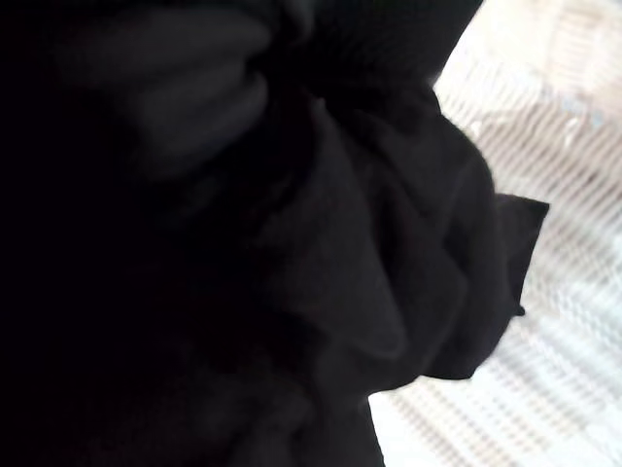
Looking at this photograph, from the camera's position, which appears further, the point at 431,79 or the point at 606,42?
the point at 606,42

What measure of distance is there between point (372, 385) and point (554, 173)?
0.615ft

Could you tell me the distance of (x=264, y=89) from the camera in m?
0.071

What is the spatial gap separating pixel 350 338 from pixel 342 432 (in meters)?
0.025

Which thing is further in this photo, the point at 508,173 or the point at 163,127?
the point at 508,173

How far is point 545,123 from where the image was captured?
178 mm

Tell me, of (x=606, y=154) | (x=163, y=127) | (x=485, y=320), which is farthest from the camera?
(x=606, y=154)

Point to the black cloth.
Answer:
[389, 244]

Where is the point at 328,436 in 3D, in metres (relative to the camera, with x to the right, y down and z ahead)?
(0.008, 0.044, 0.073)

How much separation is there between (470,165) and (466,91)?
142mm

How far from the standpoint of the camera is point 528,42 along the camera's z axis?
143 mm

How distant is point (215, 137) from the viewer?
0.212ft

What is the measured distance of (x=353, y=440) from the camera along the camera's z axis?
0.079 meters

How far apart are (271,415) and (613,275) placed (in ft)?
0.719

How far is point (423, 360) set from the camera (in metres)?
0.086

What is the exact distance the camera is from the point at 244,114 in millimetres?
65

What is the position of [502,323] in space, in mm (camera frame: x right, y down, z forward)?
(71, 26, 105)

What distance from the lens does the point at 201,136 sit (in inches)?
2.52
